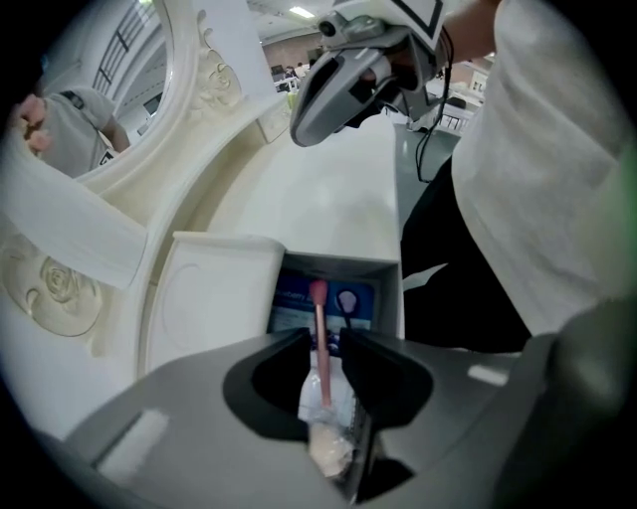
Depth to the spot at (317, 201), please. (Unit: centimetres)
22.2
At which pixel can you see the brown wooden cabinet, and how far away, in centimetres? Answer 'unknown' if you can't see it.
unknown
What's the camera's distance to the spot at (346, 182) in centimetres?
23.0
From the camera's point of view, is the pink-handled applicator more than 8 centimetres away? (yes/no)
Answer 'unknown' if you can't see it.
yes
